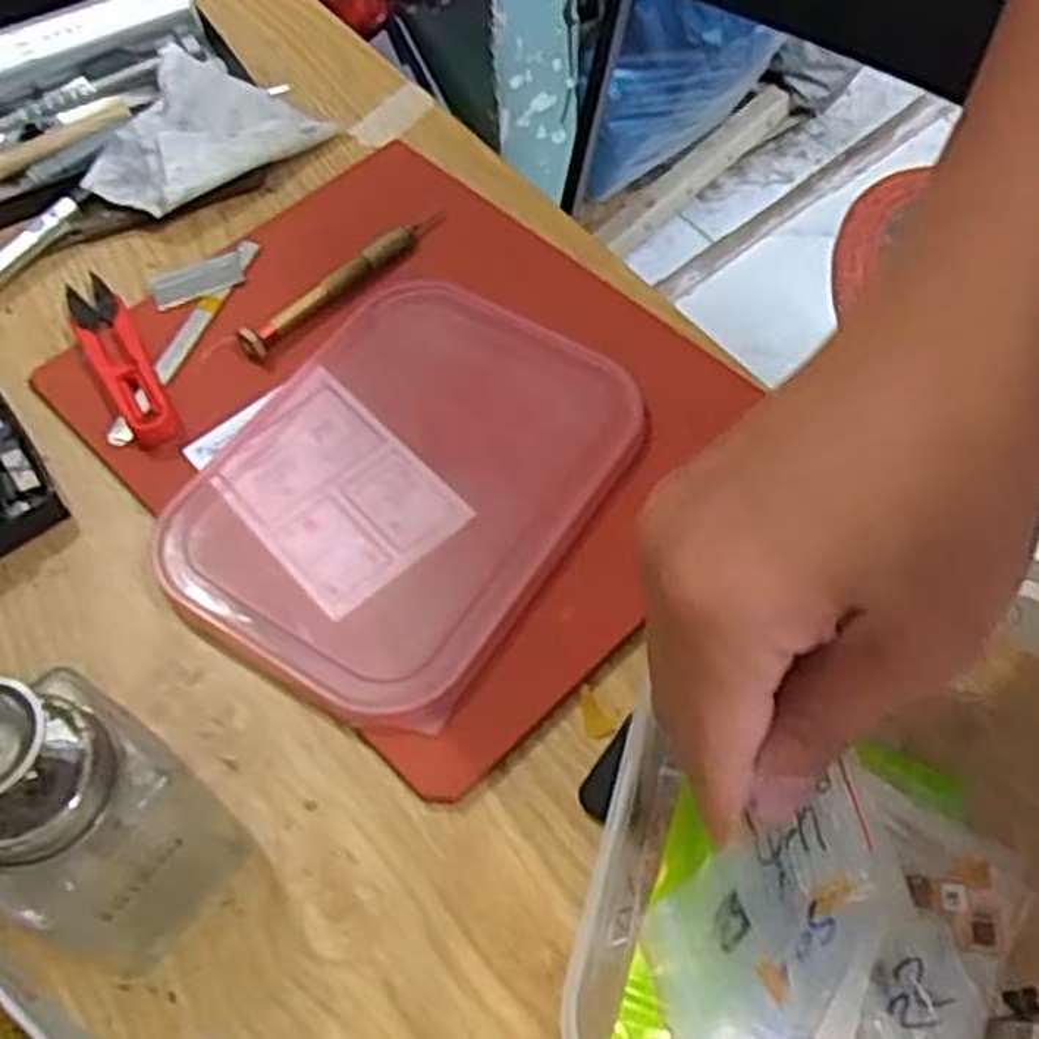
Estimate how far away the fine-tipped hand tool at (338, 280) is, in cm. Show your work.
Opposite edges: (246, 355), (434, 215)
Physical size parallel to the image plane ≈ 9.8 cm
Size in the image = √((434 − 246)² + (355 − 215)²) = 234 px
Focal length ≈ 1030 px
Depth = focal length × physical size / size in the image = 1030 × 9.8 / 234 = 43.1 cm
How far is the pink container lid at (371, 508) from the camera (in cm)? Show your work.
Opposite edges: (525, 319), (265, 672)
Physical size parallel to the image plane ≈ 16.3 cm
Size in the image = √((525 − 265)² + (672 − 319)²) = 438 px
Depth = focal length × physical size / size in the image = 1030 × 16.3 / 438 = 38.3 cm
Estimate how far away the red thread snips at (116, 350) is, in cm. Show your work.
Opposite edges: (89, 276), (168, 442)
Physical size parallel to the image plane ≈ 7.4 cm
Size in the image = √((168 − 89)² + (442 − 276)²) = 184 px
Depth = focal length × physical size / size in the image = 1030 × 7.4 / 184 = 41.4 cm
